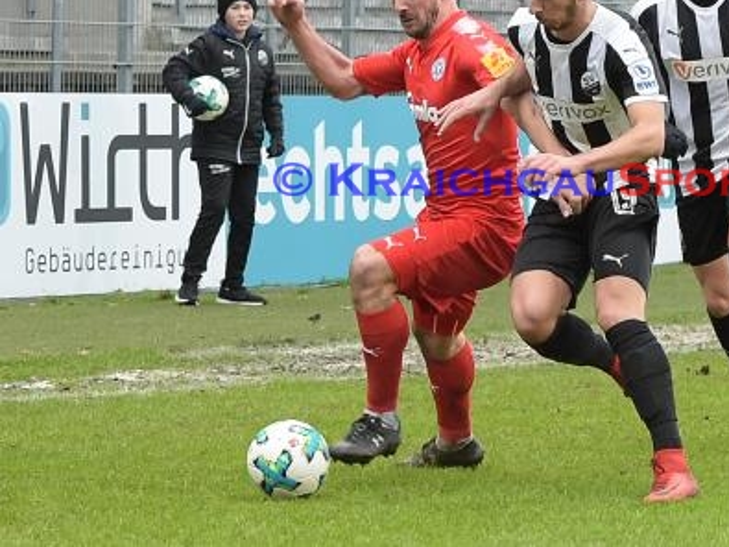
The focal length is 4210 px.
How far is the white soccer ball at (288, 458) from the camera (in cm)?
1479.7
